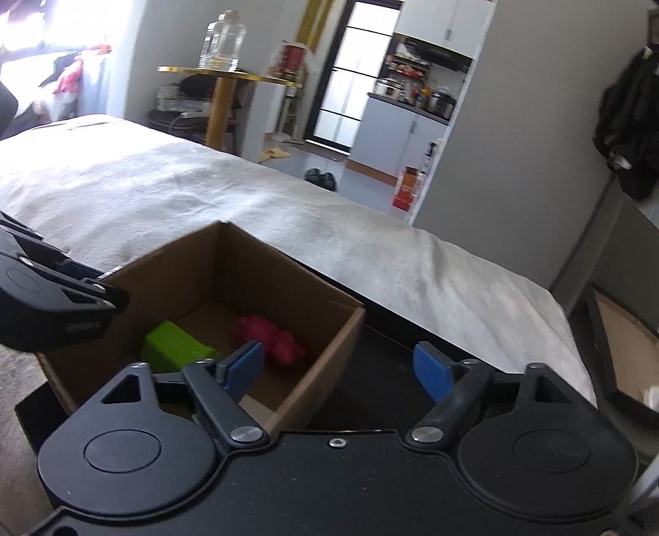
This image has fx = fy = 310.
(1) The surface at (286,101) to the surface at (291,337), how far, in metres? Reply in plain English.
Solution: It comes to 3.102m.
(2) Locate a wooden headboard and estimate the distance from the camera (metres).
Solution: I don't see a wooden headboard.
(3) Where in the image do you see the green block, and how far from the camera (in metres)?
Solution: (177,346), 0.188m
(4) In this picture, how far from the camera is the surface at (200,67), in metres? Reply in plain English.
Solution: Roughly 0.703m.
